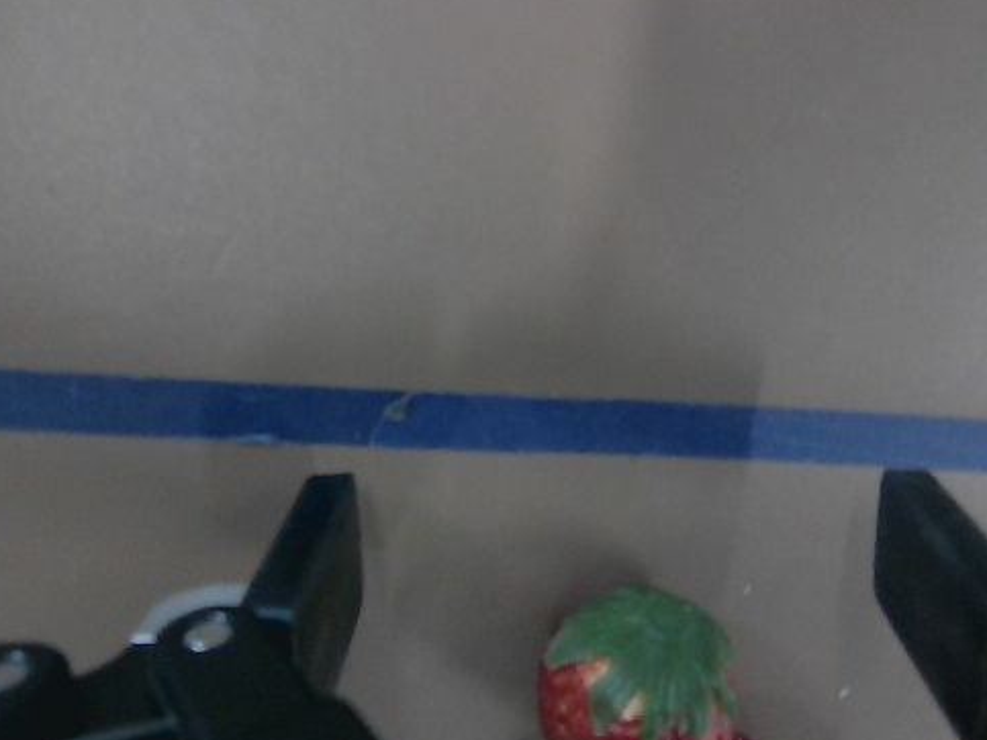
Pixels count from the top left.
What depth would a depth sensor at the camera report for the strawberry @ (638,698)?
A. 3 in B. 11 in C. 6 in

C. 6 in

